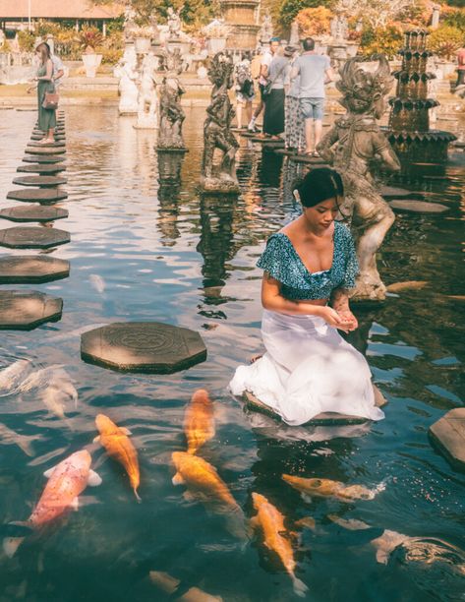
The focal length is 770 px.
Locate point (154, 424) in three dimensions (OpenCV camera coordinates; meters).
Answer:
(-0.46, 0.73, 4.57)

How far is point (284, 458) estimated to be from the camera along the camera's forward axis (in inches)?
164

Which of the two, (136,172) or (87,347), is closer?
(87,347)

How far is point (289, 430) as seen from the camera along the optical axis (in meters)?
4.50

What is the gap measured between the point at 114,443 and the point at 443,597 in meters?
1.93

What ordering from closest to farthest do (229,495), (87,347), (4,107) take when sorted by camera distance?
(229,495) < (87,347) < (4,107)

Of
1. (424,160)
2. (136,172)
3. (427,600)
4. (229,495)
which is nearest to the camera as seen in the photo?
(427,600)

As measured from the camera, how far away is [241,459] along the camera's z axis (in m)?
4.16

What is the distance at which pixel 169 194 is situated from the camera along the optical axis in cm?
1217

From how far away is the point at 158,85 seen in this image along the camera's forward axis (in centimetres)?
2158

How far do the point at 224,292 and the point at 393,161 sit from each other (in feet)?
6.34

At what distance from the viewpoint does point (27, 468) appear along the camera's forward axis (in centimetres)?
404

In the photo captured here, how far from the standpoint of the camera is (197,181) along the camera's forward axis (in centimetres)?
1328

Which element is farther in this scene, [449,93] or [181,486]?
[449,93]

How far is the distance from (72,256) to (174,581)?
5665mm

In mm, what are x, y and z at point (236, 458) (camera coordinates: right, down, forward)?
(21, 855, 4176)

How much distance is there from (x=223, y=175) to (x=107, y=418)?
8.00 meters

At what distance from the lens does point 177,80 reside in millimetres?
16219

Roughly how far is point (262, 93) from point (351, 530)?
1653 centimetres

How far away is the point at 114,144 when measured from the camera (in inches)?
736

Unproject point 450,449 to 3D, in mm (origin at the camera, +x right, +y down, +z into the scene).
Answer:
(1200, 814, 4238)

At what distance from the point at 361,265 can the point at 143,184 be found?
6941mm

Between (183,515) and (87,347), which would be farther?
(87,347)
